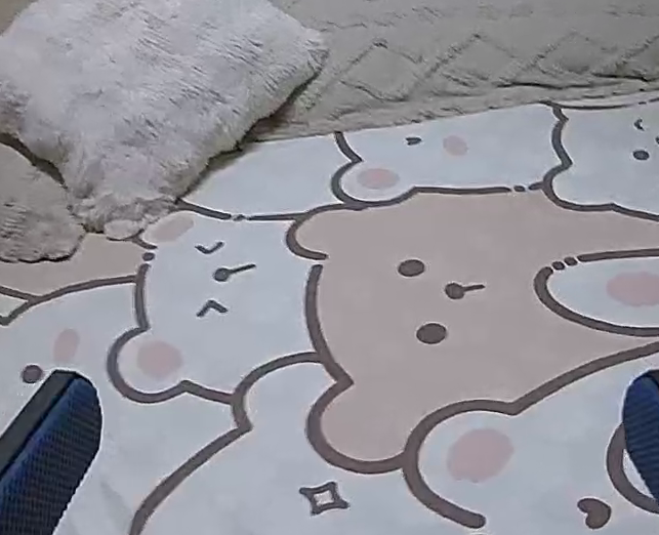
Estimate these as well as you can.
Is pixel column 607, row 383 at a shallower depth than the bear-print blanket at column 465, row 333? Yep
Which one is more distant from the lens: pixel column 482, row 113 or pixel column 565, row 254? Pixel column 482, row 113, it's more distant.
how far apart pixel column 219, row 481 and pixel column 607, row 383
A rough figure will do. I'd say 29cm.
Who's farther from the camera here, pixel column 219, row 481 or pixel column 244, row 323? Pixel column 244, row 323 sits farther back.
How far does the bear-print blanket at column 465, row 333 sit from pixel column 152, row 310? A rough figure will do. roughly 29cm
Which is the more faraway one, pixel column 6, row 109 or pixel column 152, row 310? Farther: pixel column 6, row 109
